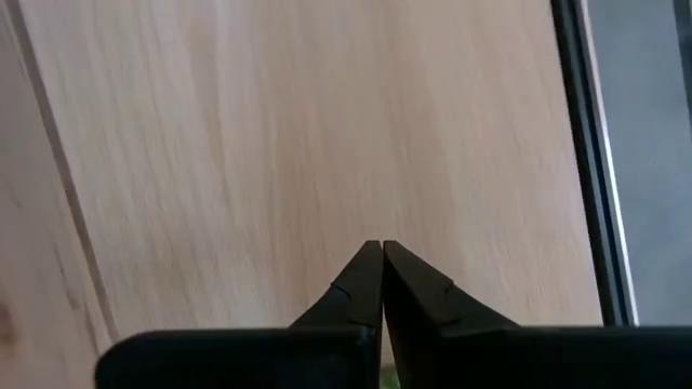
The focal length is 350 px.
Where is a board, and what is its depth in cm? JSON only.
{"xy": [269, 130], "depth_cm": 27.2}
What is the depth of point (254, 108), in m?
0.27
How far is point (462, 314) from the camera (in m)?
0.06
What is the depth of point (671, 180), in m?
1.30
